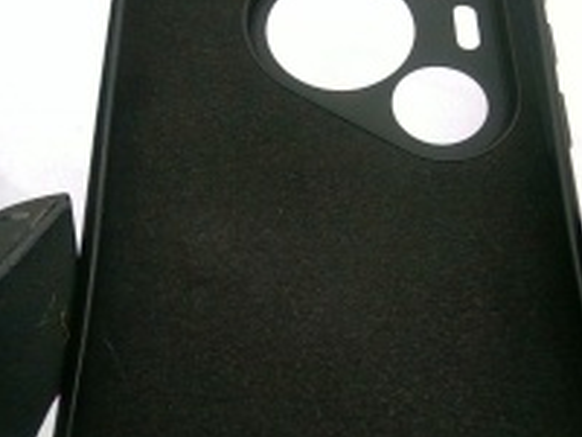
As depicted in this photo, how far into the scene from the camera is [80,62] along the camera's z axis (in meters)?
0.289

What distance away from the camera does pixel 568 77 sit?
234 millimetres

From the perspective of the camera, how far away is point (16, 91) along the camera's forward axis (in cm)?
28.5

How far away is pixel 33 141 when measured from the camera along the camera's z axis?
26.5 centimetres

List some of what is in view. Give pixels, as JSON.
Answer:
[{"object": "black phone case", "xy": [324, 298]}]

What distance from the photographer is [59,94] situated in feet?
0.915
